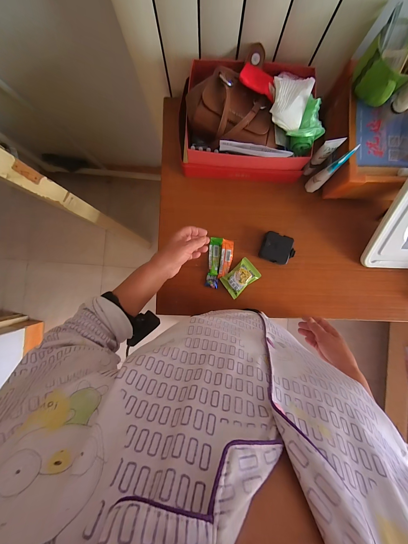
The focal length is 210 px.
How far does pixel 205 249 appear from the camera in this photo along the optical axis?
480mm

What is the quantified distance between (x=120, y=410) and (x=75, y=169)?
142.0cm

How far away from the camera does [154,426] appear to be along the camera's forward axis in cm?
16.4

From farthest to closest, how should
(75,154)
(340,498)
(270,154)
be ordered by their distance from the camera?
(75,154) > (270,154) > (340,498)

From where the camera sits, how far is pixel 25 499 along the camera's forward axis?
12.4 centimetres

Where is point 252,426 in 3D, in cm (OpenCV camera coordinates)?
(3.8, 12.1, 16.5)

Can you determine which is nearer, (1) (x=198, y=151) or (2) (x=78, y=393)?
(2) (x=78, y=393)

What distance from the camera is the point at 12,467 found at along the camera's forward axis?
0.445 ft

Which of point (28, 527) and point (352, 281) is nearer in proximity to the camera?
point (28, 527)

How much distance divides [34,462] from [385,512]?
9.37 inches

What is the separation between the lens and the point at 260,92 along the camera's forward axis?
42.2 centimetres

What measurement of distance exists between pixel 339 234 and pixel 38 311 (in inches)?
63.78

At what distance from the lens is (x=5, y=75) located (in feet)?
2.60

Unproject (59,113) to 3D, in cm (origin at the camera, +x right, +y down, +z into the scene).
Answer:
(-68.2, -74.8, 98.8)

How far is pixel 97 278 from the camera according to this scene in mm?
1285

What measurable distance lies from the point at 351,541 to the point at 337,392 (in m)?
0.12

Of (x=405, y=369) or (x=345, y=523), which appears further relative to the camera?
(x=405, y=369)

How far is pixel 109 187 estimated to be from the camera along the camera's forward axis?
157.7 cm

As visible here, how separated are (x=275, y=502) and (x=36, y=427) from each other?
17.2 cm

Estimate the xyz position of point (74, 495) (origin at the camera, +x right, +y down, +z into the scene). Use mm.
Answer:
(-78, 135, 126)

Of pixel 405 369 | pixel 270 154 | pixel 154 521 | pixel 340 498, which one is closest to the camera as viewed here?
pixel 154 521

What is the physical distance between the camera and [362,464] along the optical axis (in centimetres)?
16.5

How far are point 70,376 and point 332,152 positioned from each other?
623 millimetres
